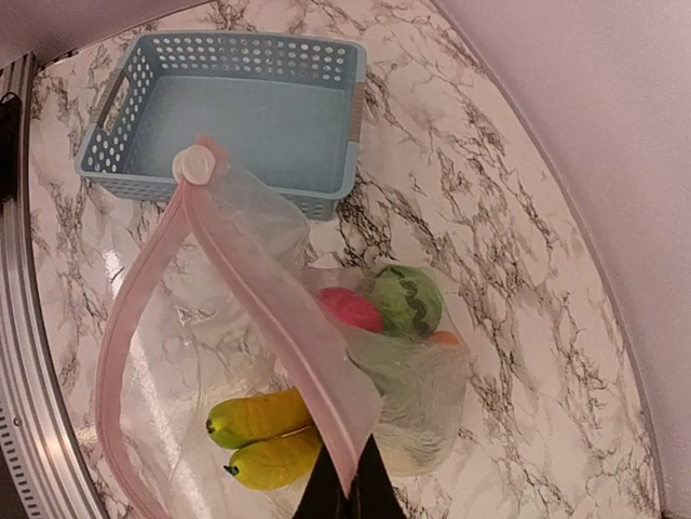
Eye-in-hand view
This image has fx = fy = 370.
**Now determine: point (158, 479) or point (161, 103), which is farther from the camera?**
Comparing point (158, 479) with point (161, 103), the object at greater depth is point (161, 103).

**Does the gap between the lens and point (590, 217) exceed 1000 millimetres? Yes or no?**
no

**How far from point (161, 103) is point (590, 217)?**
The Euclidean distance from point (590, 217) to point (161, 103) measures 621 millimetres.

